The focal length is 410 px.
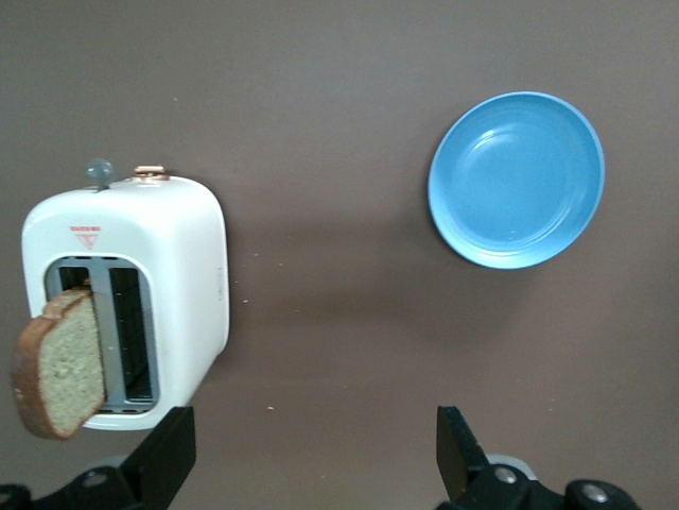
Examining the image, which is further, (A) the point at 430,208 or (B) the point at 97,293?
(A) the point at 430,208

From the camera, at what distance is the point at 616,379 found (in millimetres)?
561

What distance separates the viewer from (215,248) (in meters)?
0.449

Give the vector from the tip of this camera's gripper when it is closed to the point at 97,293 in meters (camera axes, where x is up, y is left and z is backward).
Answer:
(0.033, 0.200, -0.184)

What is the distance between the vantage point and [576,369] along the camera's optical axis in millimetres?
556

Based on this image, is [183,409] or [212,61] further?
[212,61]

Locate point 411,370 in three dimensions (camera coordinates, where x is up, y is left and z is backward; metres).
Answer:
(-0.149, -0.091, -0.551)

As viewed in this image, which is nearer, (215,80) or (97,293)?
(97,293)

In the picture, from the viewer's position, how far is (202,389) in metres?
0.553

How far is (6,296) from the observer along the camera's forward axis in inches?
20.28

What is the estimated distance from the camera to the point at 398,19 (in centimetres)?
44.0

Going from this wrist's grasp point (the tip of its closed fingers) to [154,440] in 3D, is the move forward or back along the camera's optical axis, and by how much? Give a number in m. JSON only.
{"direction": "back", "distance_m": 0.040}

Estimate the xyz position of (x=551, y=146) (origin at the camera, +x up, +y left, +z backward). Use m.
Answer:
(0.130, -0.239, -0.470)

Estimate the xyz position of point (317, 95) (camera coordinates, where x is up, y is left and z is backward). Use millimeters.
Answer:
(184, 28, -459)

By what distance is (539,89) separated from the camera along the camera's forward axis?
0.461m

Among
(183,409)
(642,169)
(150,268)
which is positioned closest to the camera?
(183,409)

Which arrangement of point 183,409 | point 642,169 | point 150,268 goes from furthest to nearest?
point 642,169 → point 150,268 → point 183,409

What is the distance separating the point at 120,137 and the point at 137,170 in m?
0.072

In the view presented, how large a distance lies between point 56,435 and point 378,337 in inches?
13.78

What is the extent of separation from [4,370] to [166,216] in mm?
402

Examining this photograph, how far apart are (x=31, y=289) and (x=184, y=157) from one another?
0.685 ft

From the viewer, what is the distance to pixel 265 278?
51.4cm

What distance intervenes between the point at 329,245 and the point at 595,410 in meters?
0.443

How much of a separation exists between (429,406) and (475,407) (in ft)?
0.215

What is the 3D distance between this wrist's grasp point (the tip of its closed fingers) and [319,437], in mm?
454

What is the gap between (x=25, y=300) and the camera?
0.517 m

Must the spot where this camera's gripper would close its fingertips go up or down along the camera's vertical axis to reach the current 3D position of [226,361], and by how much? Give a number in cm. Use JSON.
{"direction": "down", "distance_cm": 7.3}
